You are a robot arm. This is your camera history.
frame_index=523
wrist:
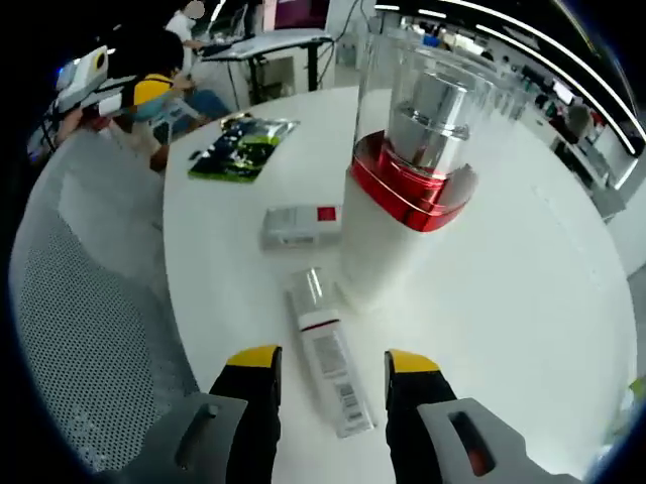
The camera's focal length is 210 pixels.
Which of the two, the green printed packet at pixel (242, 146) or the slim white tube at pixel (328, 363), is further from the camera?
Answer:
The green printed packet
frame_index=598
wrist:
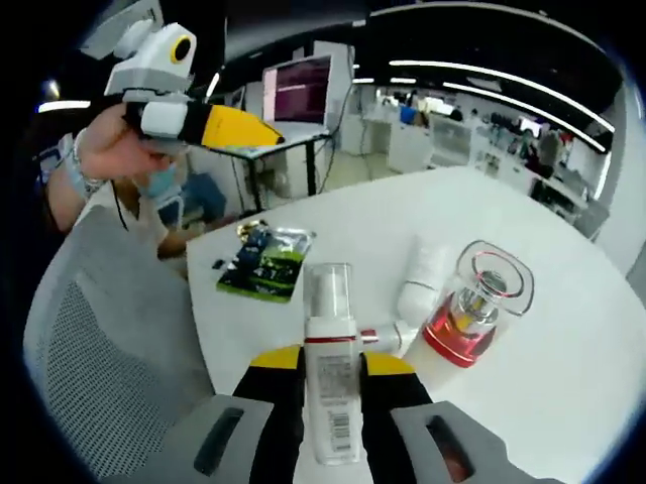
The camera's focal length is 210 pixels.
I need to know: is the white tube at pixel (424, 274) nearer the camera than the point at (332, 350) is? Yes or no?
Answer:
No
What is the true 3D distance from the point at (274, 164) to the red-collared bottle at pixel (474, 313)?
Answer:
About 2.117 m
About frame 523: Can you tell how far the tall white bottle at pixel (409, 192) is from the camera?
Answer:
About 0.056 m
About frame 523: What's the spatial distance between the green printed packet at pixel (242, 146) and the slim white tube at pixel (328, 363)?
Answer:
About 0.294 m
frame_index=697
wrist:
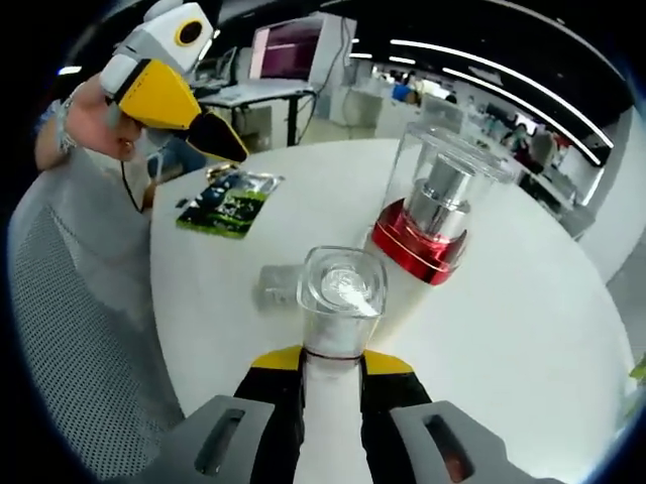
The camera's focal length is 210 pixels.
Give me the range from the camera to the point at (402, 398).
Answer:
About 0.063 m
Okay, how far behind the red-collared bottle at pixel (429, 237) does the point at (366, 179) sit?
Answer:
About 0.307 m
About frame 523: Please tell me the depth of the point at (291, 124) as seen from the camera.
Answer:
About 0.295 m
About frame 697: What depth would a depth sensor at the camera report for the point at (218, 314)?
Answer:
About 0.170 m
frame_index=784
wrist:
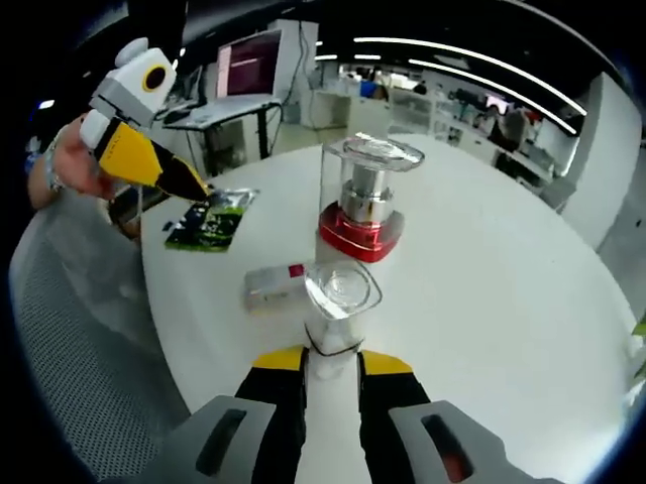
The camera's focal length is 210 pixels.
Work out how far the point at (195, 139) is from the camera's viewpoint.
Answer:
About 1.200 m
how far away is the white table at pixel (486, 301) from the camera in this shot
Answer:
About 0.227 m
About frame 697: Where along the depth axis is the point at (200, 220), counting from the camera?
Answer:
About 0.245 m
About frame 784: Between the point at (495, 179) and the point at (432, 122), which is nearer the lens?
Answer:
The point at (495, 179)
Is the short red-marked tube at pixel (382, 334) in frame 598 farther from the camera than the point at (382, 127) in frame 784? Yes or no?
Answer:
No
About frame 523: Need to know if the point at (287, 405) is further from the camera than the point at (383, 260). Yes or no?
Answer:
Yes
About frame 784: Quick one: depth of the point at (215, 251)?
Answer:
About 0.249 m
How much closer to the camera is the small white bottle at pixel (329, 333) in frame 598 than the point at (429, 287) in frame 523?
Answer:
0.076 m
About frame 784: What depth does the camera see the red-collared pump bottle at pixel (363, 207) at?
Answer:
About 0.088 m
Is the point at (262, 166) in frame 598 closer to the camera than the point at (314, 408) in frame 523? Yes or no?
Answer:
No
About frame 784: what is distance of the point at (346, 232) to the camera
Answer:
About 0.095 m
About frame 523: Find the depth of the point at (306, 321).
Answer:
About 0.133 m
